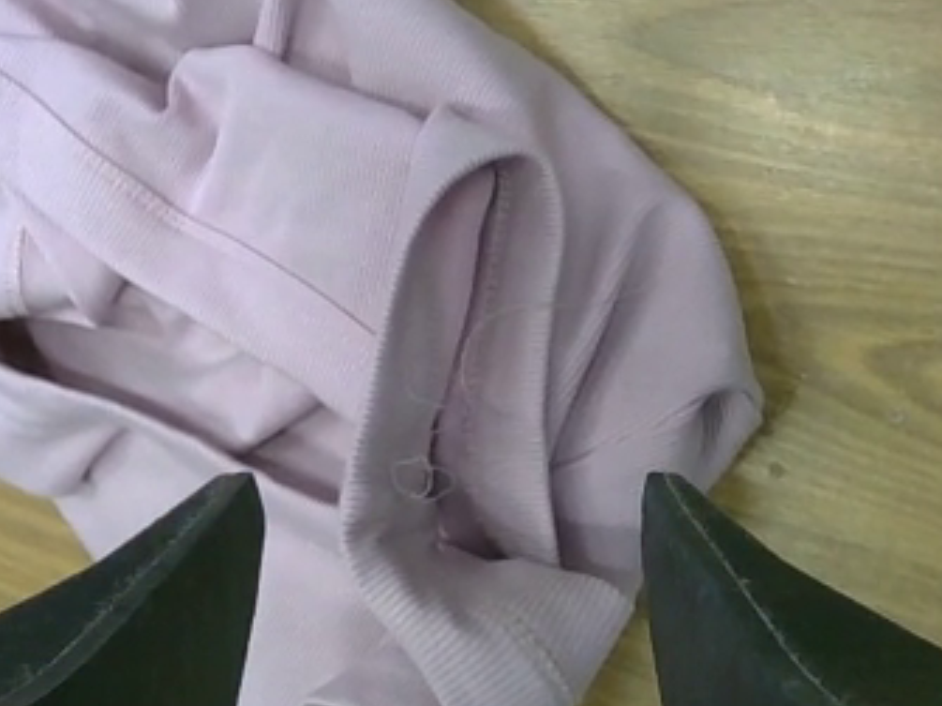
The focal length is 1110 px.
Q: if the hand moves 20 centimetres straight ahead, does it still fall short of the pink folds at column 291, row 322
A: no
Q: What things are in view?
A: Crumpled garment, loose threads, wooden surface, two dark gripper fingers
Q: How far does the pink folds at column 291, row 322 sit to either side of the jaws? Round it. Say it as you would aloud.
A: left four centimetres
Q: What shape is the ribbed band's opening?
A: It is a long, narrow loop, rounded at the top.
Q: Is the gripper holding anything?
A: No, its two fingers are apart with nothing gripped between them.
